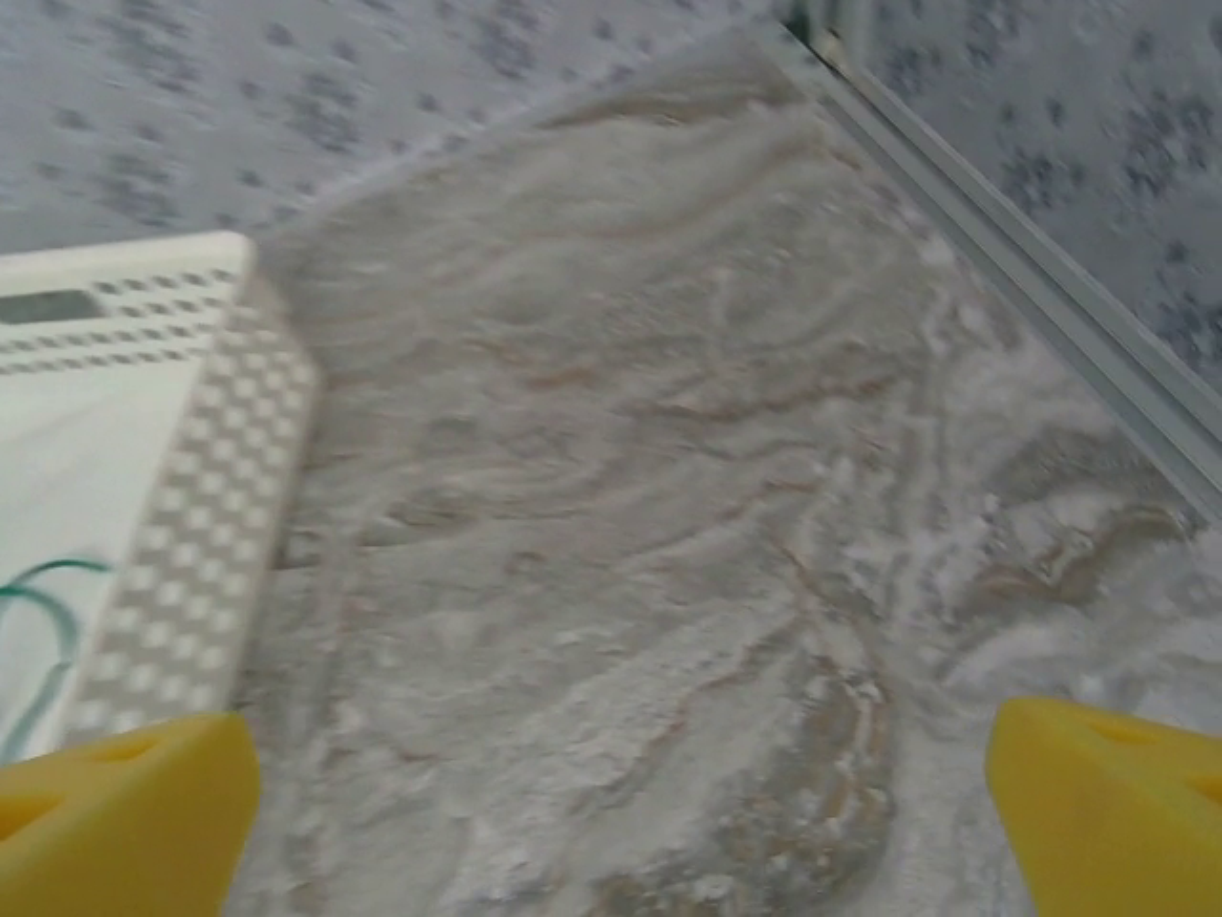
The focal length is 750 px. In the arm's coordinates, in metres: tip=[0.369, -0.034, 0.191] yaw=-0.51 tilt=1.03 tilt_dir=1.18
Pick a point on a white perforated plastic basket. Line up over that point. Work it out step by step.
White perforated plastic basket: at (86, 314)
Where the gripper would land: (726, 859)
Error right in the image ≈ -0.269 m
Error up in the image ≈ 0.227 m
Image right, in the arm's axes = (cos(yaw), sin(yaw)) = (cos(-0.51), sin(-0.51)) = (0.873, -0.488)
Image up, in the arm's axes = (-sin(yaw), cos(yaw)) = (0.488, 0.873)
Move = error right × image right + error up × image up = -0.269 × (0.873, -0.488) + 0.227 × (0.488, 0.873) = (-0.124, 0.329) m
Target = tip + move = (0.369, -0.034) + (-0.124, 0.329) = (0.245, 0.295) m
Length of the move = √((-0.124)² + 0.329²) = 0.352 m
Lined up to begin with (within 0.02 m)? 0.352 ≥ 0.02, so no
